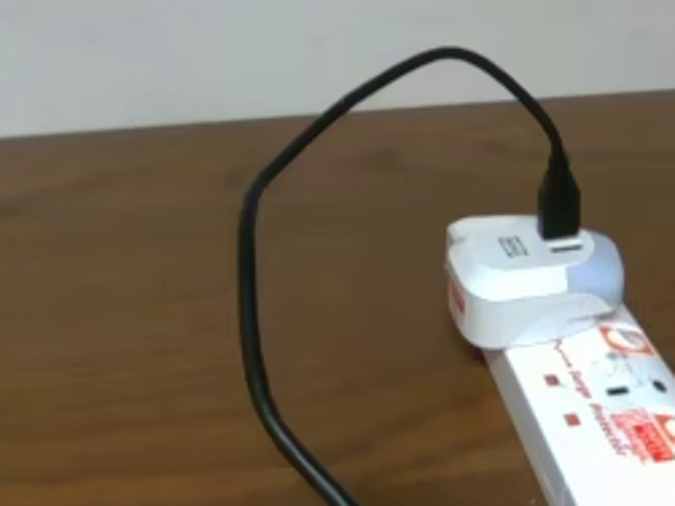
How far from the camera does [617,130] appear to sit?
0.580m

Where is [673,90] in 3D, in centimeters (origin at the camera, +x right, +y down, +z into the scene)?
(25.2, -12.2, 63.8)

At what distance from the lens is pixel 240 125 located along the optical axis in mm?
610

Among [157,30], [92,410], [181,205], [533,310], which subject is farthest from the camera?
[157,30]

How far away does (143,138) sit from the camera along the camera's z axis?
594 millimetres

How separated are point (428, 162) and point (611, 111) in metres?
0.156

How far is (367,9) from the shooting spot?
587 millimetres

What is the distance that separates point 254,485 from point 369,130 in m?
0.321

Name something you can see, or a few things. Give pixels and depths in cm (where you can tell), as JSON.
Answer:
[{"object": "black cable", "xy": [294, 450]}, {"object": "strip", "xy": [636, 442], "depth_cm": 29.6}]

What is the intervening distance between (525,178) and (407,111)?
12.9 centimetres

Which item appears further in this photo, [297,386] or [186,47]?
[186,47]

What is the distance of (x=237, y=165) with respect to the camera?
1.822ft

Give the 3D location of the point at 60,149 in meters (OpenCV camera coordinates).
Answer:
(-0.182, -0.069, 0.587)

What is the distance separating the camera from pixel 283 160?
0.553 meters

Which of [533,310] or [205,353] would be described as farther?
[205,353]

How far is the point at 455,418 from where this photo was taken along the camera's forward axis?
0.348m

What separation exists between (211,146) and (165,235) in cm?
11.6

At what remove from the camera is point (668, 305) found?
410 mm
